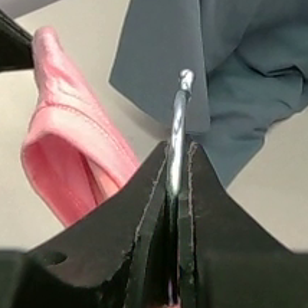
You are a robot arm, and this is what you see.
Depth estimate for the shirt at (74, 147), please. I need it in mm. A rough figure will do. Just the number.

225

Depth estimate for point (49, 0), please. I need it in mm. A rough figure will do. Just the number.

1022

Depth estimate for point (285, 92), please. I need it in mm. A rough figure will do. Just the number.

794

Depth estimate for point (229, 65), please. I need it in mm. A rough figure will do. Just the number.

813

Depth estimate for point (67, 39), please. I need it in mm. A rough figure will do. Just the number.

922

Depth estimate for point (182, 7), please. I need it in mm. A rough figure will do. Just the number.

564

